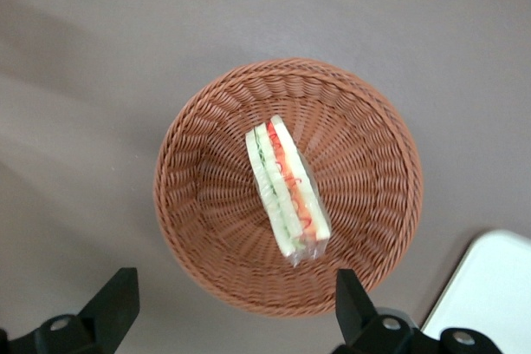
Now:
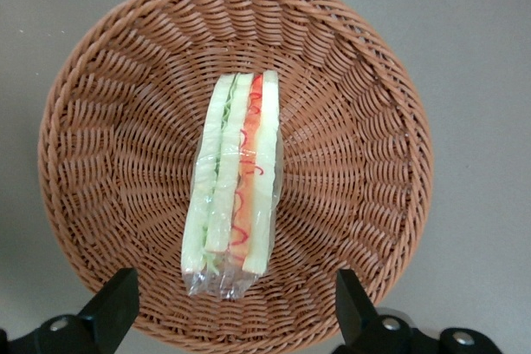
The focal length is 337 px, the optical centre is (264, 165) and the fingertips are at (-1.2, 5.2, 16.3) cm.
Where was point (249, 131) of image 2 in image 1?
[281, 160]
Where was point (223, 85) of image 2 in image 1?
[251, 139]
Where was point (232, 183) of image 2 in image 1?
[287, 195]
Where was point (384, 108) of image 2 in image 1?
[379, 127]
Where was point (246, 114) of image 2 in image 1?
[274, 150]
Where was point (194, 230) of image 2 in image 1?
[279, 231]
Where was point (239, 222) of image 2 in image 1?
[302, 214]
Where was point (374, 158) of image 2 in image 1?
[380, 160]
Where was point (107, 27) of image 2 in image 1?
[180, 122]
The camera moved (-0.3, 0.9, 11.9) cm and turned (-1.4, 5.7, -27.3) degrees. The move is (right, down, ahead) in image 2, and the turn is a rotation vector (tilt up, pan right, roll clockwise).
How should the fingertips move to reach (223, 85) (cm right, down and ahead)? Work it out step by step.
Same point in image 1: (251, 139)
Lens distortion: small
Without the rotation = (251, 139) rotated by (1.4, -5.7, 27.3) degrees = (234, 120)
Disparity in y = 120 − 85 = 35 px
Pixels from centre = 120 − 165 = -45 px
Depth = (focal length × move down − pixels from centre × move ahead) / disparity = (337 × 0.9 − (-45) × 11.9) / 35 = (303.3 − (-535.5)) / 35 = 838.8 / 35 = 24.0 cm
Right of the camera = (x − centre x) × depth / focal length = (223 − 264) × 24.0 / 337 = -2.9 cm
Down from the camera = (y − centre y) × depth / focal length = (85 − 165) × 24.0 / 337 = -5.7 cm
From the fingertips = (right, down, depth) − fingertips = (-2.9, -5.7, 24.0) − (-1.2, 5.2, 16.3) = (-1.7, -10.9, 7.7) cm
Between the fingers? no
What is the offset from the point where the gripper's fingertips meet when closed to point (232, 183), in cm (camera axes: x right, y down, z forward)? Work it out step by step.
Same point in image 1: (287, 195)
Lens distortion: small
Without the rotation = (287, 195) rotated by (1.4, -5.7, 27.3) degrees = (240, 186)
Disparity in x = 240 − 232 = 8 px, too small to triangulate
Depth ≈ 19.8 cm
Right of the camera = (x − centre x) × depth / focal length = (232 − 264) × 19.8 / 337 = -1.9 cm
Down from the camera = (y − centre y) × depth / focal length = (183 − 165) × 19.8 / 337 = 1.1 cm
From the fingertips = (right, down, depth) − fingertips = (-1.9, 1.1, 19.8) − (-1.2, 5.2, 16.3) = (-0.7, -4.1, 3.5) cm
Between the fingers? no
